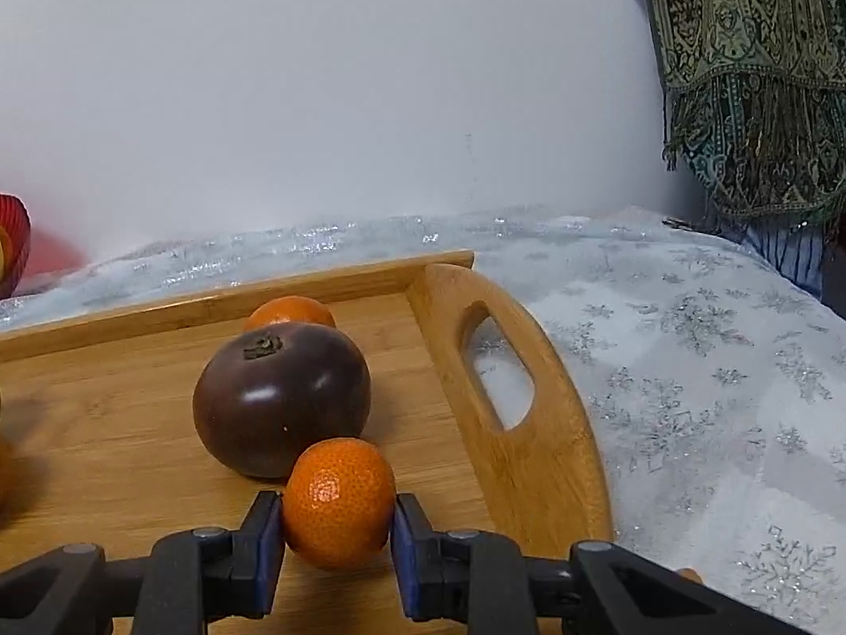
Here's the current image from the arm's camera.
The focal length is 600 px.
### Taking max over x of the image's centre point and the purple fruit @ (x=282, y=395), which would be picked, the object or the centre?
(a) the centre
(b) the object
a

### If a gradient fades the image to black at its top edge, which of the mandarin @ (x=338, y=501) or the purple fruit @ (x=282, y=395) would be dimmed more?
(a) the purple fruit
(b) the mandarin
a

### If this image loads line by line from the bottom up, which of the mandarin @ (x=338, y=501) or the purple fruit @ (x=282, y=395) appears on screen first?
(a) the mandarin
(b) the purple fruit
a

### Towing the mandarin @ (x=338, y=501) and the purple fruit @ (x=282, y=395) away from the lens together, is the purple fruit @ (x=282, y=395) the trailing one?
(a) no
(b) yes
a

